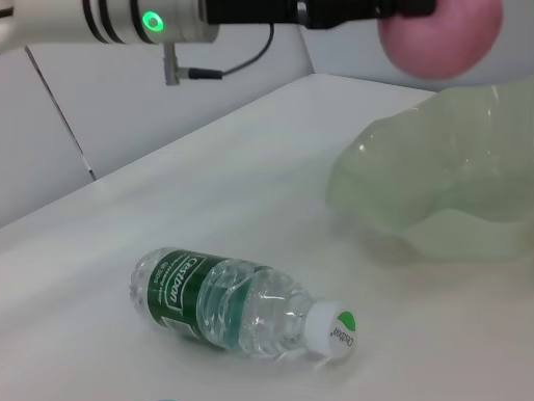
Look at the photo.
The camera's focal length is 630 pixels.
how wide the bottle at 240,305 is? Tell me briefly. -> That'd be about 58 mm.
Which one is more distant from the lens: the bottle at 240,305 or the pale green fruit plate at 452,176? Tell me briefly. -> Farther: the pale green fruit plate
